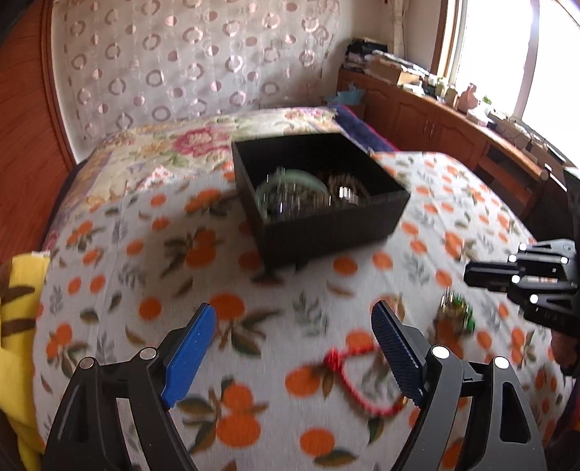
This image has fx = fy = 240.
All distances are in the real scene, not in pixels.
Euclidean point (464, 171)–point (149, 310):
52 centimetres.
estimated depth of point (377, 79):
145 centimetres.
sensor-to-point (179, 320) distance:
15 centimetres.
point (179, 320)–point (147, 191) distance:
18 centimetres.
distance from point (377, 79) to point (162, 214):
188 centimetres.
